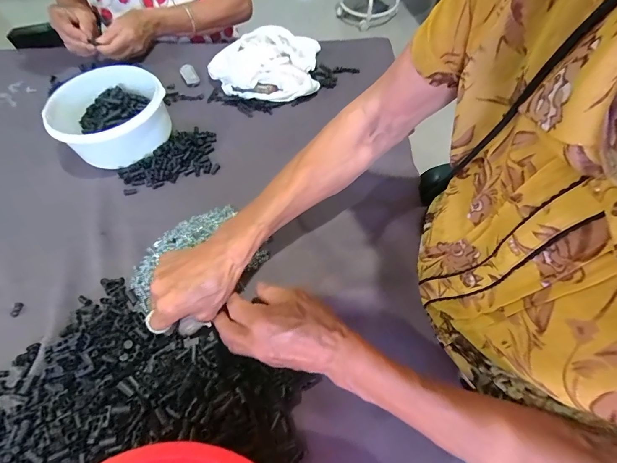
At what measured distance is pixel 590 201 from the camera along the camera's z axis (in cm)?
19.1

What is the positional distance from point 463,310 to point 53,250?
1.638 ft

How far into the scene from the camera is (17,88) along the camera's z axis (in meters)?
0.605

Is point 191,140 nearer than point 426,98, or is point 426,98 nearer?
point 426,98

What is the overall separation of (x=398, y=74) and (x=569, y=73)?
151 mm

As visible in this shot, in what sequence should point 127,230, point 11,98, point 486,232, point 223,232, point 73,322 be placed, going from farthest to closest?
point 11,98 > point 127,230 > point 73,322 > point 223,232 > point 486,232

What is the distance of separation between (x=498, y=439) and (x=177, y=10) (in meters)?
0.834

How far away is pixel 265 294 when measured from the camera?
1.063ft

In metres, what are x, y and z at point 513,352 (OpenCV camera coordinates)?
(0.163, 0.096, 0.256)

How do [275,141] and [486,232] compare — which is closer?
[486,232]

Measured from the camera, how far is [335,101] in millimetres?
582

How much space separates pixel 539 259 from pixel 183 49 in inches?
29.16

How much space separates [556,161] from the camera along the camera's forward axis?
0.672ft

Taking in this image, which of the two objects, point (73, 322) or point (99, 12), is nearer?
point (73, 322)

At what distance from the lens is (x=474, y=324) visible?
30.0 centimetres

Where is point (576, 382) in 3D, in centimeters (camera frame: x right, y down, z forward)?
(16.4, 9.3, 19.8)

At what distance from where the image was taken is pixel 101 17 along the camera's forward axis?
695 mm

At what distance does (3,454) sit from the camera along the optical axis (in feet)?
0.982

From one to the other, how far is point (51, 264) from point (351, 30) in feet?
5.827

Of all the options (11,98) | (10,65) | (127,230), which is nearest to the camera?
(127,230)

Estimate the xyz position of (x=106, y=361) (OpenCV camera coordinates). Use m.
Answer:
(-0.207, 0.133, 0.332)

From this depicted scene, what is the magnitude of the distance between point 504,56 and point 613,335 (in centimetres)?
19.8

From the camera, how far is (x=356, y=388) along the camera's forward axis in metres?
0.273
